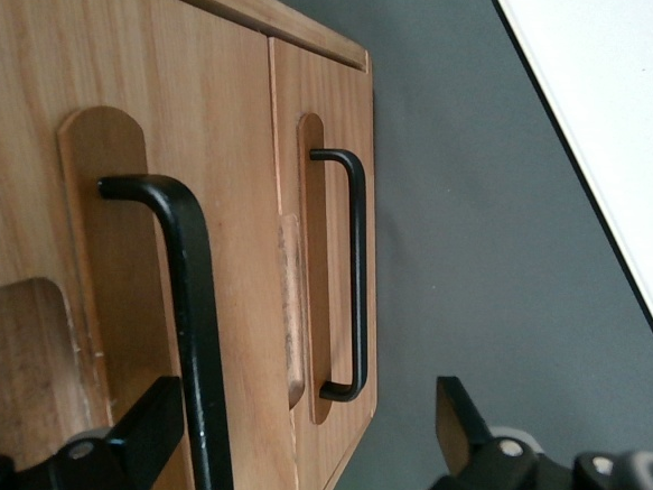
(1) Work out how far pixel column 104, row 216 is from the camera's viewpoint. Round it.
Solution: 14 cm
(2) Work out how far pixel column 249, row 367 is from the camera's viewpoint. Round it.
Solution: 22 cm
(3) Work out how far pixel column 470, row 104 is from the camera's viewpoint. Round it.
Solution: 34 cm
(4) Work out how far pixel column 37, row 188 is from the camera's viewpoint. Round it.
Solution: 12 cm
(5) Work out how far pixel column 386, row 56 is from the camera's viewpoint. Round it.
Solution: 36 cm
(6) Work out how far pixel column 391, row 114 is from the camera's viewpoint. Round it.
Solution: 37 cm
